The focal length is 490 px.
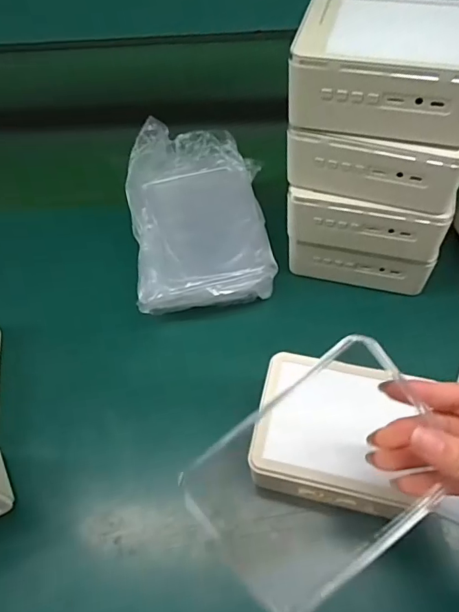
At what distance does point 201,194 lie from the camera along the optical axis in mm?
531

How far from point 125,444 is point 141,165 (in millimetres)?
281

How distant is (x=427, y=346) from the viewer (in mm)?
477

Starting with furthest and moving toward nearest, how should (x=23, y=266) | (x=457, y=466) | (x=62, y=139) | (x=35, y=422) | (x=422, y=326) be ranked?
1. (x=62, y=139)
2. (x=23, y=266)
3. (x=422, y=326)
4. (x=35, y=422)
5. (x=457, y=466)

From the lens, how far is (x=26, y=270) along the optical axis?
542mm

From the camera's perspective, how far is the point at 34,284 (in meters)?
0.54

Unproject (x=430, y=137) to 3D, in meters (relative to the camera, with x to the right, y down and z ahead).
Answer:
(0.148, -0.124, 0.363)

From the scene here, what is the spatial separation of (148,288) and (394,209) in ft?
0.75

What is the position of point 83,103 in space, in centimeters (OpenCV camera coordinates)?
(-26.1, -36.2, 88.8)

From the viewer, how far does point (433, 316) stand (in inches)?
19.14

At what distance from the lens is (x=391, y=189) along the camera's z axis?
39.9 cm

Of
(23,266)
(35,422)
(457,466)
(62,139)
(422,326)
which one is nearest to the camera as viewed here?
(457,466)

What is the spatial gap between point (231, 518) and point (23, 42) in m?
0.82

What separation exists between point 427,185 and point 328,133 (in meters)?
0.09

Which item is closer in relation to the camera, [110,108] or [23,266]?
[23,266]

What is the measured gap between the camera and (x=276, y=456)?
14.11 inches

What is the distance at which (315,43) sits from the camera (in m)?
0.35

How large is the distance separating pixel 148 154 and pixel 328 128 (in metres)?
0.20

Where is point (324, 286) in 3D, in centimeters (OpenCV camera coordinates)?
(10.0, -2.0, 51.2)

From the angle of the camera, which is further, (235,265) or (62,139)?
(62,139)

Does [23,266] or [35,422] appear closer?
[35,422]

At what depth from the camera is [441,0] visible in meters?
0.38

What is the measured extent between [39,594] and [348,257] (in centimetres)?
39.4
